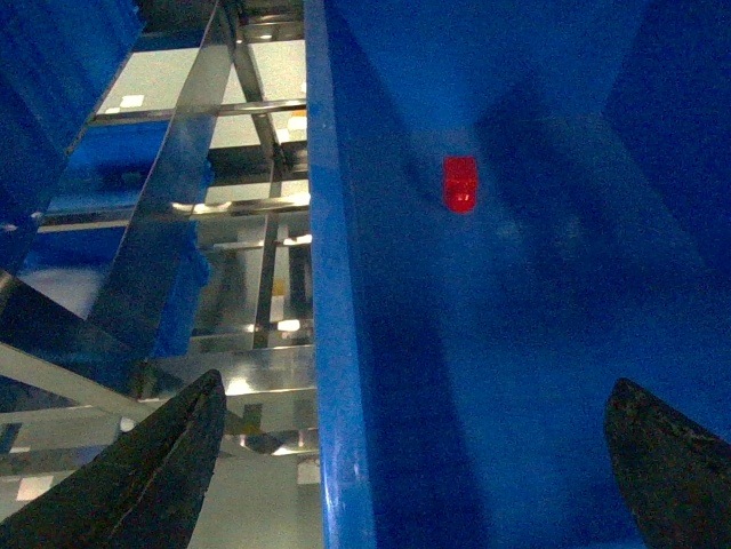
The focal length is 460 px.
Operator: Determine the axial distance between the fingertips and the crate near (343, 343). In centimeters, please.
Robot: about 7.8 cm
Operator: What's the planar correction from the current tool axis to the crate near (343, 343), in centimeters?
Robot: left by 2.3 cm and down by 4.8 cm
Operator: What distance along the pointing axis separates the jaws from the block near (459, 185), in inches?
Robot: about 14.4 in
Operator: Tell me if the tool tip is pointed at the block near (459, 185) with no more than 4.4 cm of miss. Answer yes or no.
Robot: no
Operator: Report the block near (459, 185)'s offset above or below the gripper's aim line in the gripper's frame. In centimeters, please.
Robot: down by 7.3 cm
